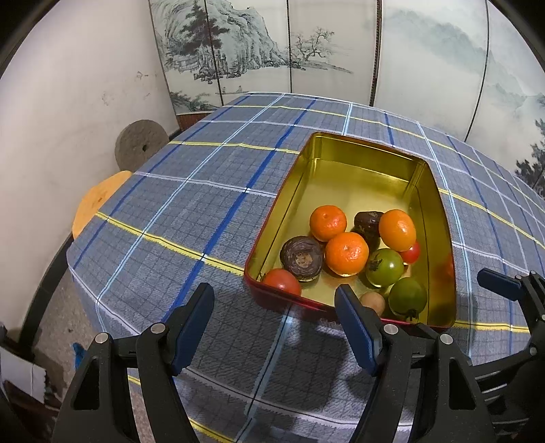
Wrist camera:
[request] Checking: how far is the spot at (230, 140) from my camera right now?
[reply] 365 mm.
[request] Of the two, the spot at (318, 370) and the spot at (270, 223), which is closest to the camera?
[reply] The spot at (318, 370).
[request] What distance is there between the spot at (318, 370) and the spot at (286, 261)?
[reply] 97 mm.
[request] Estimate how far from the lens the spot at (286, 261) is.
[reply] 176 mm.
